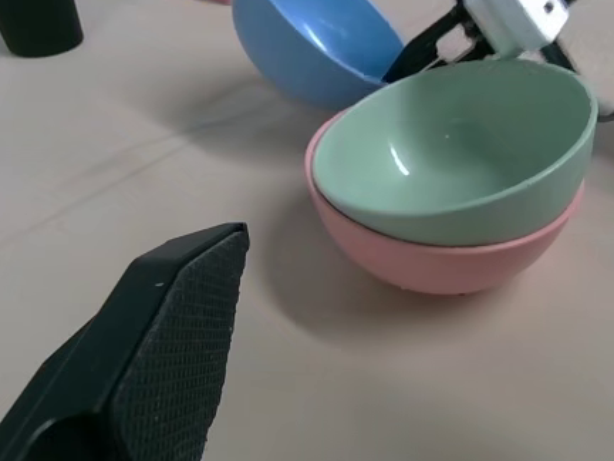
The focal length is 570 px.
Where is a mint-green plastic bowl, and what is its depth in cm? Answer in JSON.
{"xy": [466, 154], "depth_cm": 32.1}
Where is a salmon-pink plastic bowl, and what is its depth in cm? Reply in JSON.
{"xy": [441, 271], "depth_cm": 23.4}
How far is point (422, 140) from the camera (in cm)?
32.6
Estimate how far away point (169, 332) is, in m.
0.068
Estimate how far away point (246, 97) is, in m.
0.433
